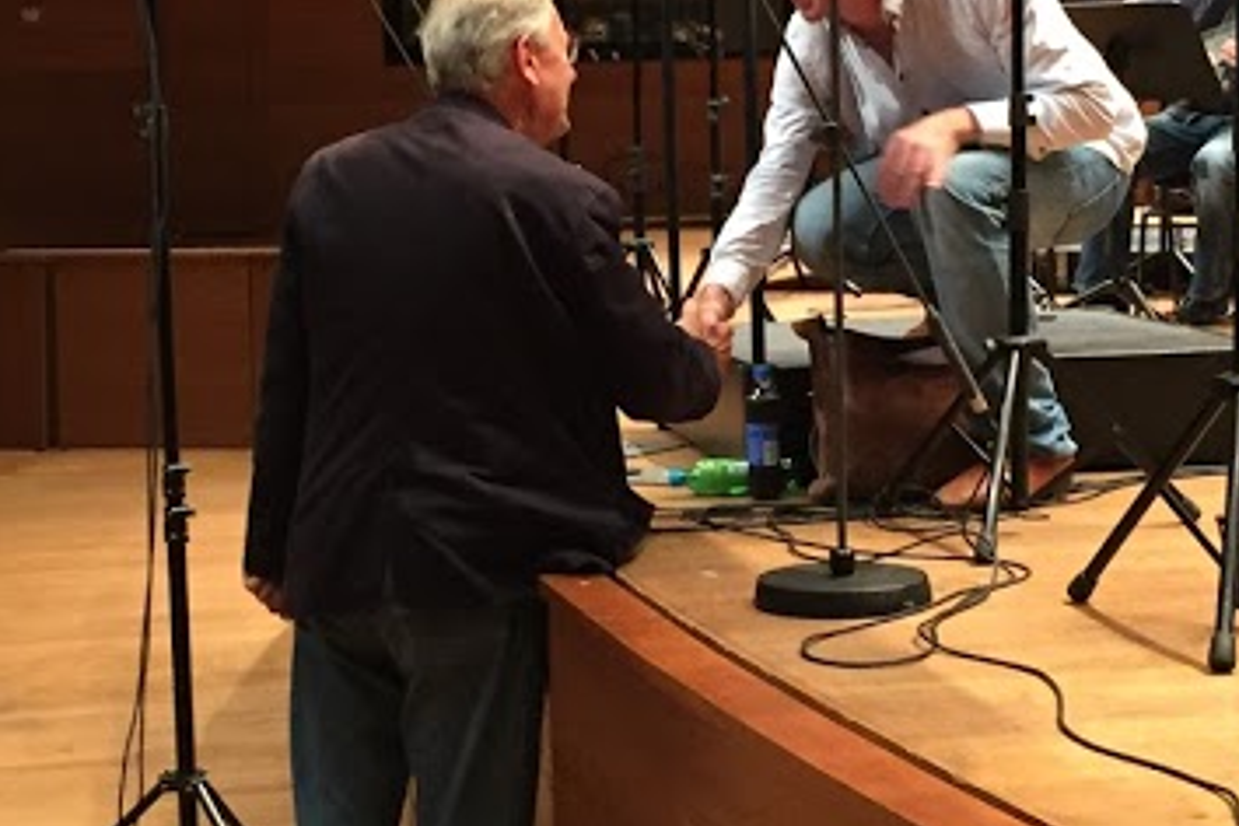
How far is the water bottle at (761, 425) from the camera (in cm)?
367.9
